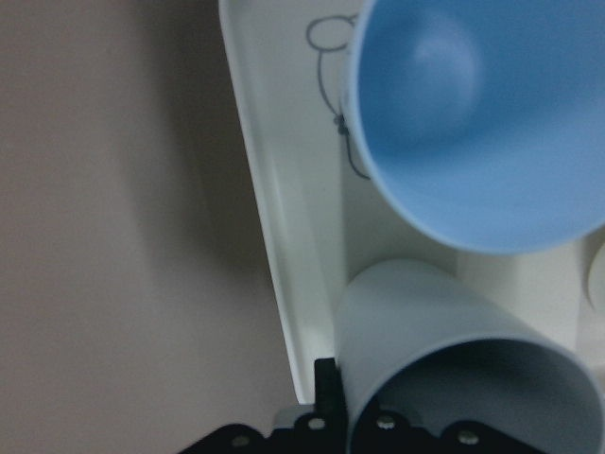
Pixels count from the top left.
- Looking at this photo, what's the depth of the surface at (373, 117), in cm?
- 17 cm
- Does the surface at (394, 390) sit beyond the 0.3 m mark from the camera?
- nope
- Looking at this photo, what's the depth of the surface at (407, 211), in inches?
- 4 in
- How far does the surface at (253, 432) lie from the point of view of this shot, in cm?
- 11 cm
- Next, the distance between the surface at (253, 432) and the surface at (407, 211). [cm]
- 7 cm
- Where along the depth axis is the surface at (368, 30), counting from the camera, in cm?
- 16 cm
